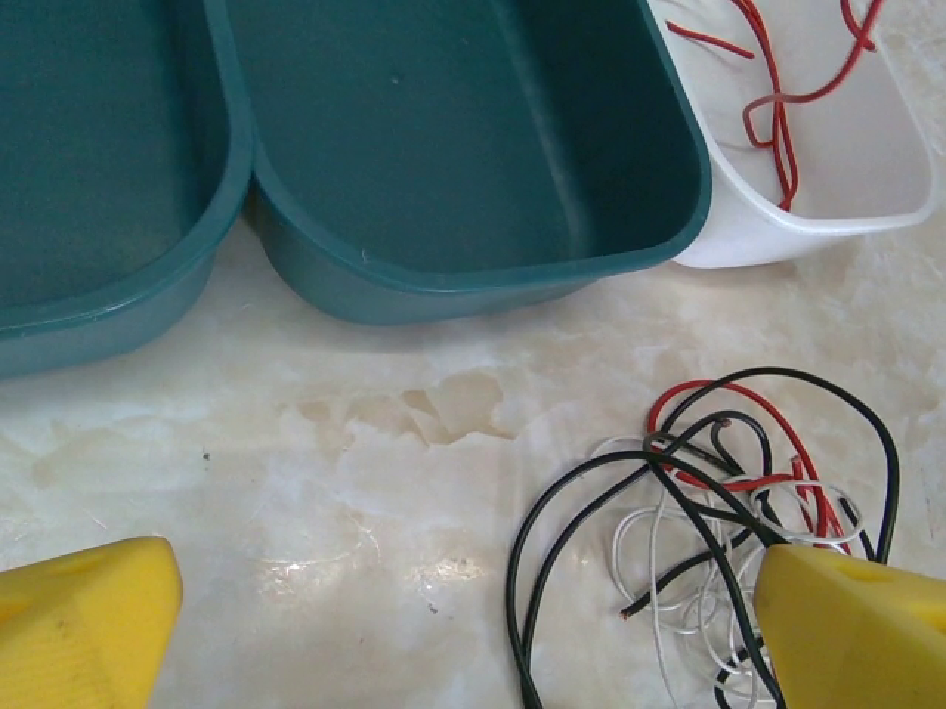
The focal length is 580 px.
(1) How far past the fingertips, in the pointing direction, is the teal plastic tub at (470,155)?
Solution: 7.6 inches.
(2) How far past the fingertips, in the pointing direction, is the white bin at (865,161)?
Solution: 10.3 inches.
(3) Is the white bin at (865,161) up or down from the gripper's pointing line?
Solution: Up.
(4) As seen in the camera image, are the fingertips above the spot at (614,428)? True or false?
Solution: False.
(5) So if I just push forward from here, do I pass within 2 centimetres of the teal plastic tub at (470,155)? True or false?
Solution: False.
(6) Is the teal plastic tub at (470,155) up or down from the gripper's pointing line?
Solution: Up.
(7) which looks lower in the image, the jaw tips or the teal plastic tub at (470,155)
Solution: The jaw tips.
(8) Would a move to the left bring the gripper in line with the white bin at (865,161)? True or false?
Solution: False.
